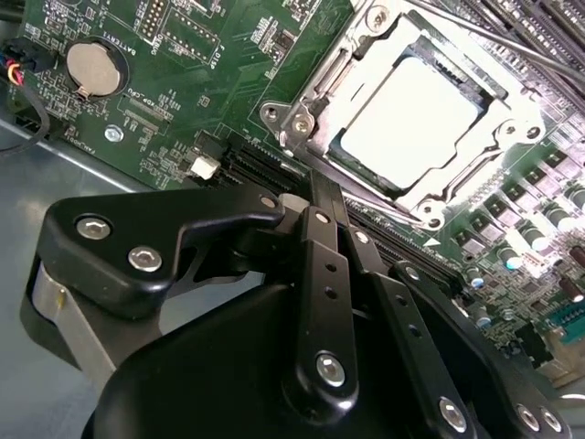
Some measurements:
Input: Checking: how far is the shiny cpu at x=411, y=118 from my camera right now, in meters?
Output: 0.140 meters
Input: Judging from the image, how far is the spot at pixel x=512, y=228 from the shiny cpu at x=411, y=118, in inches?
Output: 3.3 inches
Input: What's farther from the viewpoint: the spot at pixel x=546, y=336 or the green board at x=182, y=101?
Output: The spot at pixel x=546, y=336
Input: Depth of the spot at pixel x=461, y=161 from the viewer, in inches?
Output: 6.0 inches
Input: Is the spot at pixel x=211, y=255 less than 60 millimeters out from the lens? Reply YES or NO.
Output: NO
